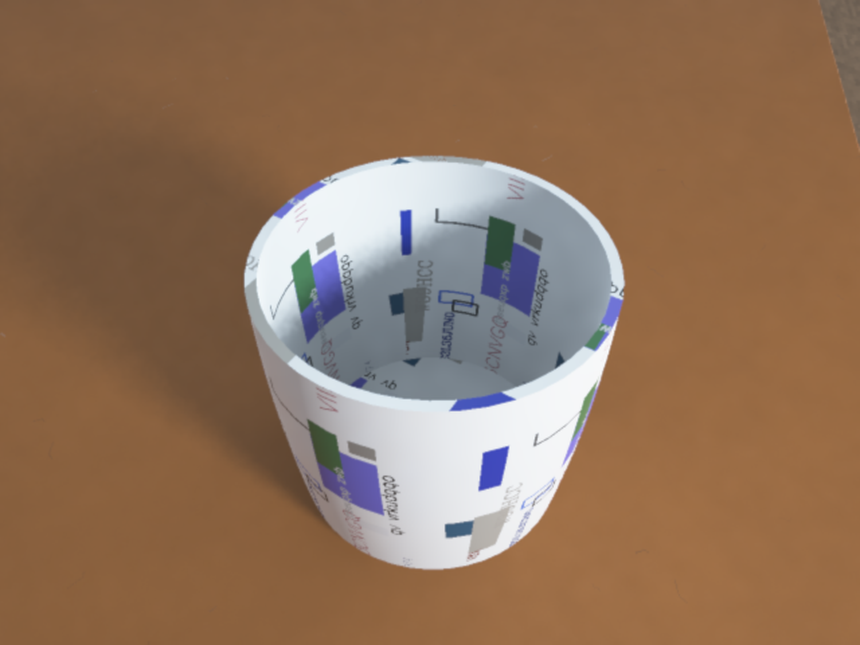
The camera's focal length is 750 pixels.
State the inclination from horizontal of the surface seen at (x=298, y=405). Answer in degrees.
89 degrees
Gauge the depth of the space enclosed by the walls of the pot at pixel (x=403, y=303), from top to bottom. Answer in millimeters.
112 millimeters
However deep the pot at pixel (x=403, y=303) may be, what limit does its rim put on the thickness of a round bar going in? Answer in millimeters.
122 millimeters
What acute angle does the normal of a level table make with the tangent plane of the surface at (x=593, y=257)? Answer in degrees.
0 degrees
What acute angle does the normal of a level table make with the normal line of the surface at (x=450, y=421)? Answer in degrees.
90 degrees
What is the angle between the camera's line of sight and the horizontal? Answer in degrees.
46 degrees
